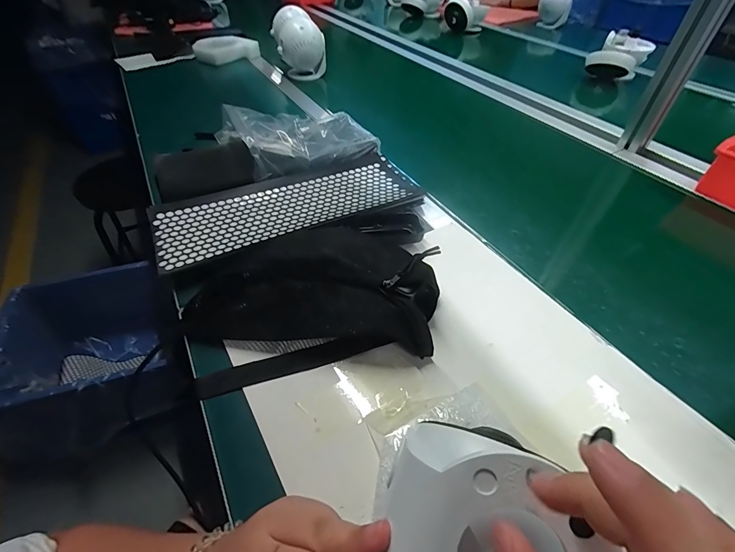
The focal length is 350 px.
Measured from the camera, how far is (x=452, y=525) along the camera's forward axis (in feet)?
0.53

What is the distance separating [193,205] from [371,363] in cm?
34.0

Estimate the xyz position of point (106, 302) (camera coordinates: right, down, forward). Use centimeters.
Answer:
(-81.0, 8.2, 108.6)

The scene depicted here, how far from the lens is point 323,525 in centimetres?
18.8

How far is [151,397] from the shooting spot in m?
0.90

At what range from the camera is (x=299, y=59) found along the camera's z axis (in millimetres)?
878

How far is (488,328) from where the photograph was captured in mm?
380

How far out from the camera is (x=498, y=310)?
1.298 feet

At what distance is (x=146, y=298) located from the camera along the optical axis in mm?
1133

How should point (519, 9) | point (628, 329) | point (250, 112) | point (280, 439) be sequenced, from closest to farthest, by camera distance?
1. point (280, 439)
2. point (628, 329)
3. point (250, 112)
4. point (519, 9)

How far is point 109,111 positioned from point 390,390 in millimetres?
2604

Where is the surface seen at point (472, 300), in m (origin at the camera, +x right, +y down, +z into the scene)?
(0.121, 0.028, 0.402)

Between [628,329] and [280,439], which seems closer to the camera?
[280,439]

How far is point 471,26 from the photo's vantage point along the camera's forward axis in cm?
123.9

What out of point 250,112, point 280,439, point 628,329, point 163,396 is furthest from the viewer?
point 163,396

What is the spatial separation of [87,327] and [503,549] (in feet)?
4.51

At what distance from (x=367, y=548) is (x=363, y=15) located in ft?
7.30

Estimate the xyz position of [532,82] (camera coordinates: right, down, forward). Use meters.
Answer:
(0.721, -0.846, 1.530)

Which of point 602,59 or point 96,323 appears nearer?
point 602,59

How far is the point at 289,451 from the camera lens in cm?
29.9

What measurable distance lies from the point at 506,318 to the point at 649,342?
0.520 feet

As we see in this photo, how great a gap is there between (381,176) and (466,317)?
0.938ft

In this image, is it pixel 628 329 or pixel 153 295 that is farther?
pixel 153 295
